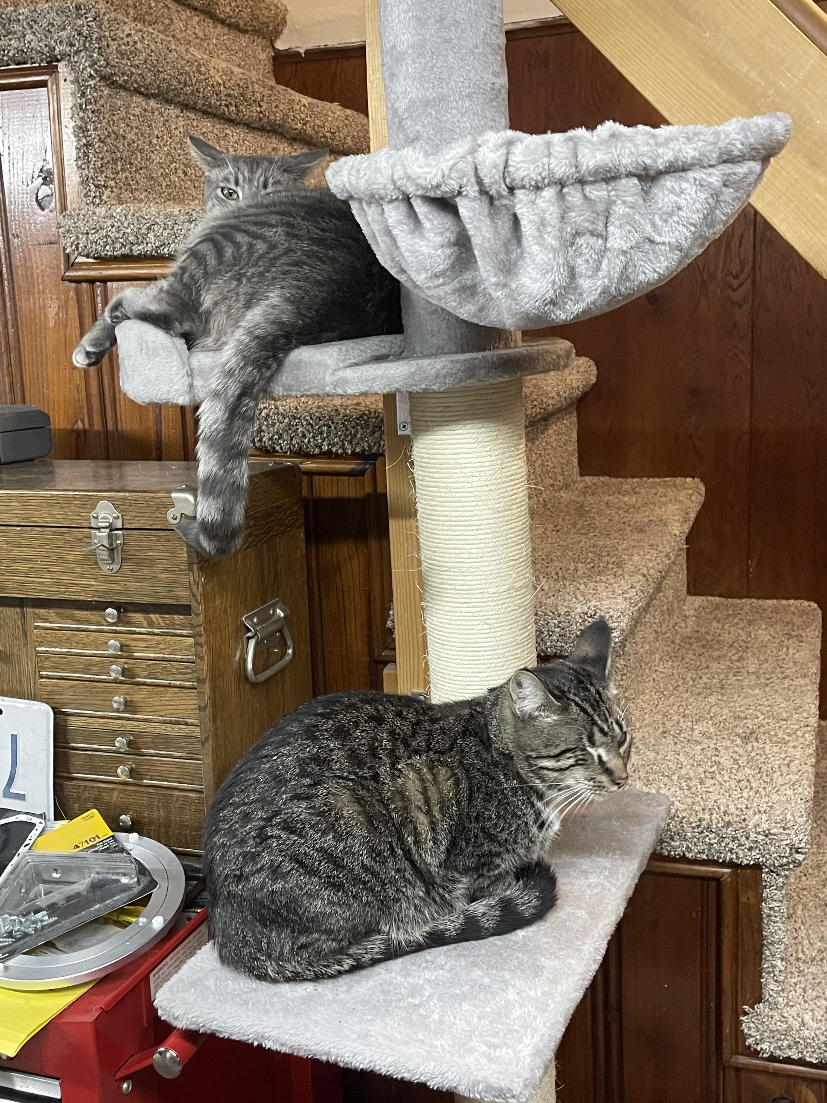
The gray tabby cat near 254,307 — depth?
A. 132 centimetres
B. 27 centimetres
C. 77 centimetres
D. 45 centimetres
A. 132 centimetres

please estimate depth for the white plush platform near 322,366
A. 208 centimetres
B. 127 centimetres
B. 127 centimetres

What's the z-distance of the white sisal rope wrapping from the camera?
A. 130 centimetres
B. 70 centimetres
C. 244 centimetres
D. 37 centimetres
A. 130 centimetres

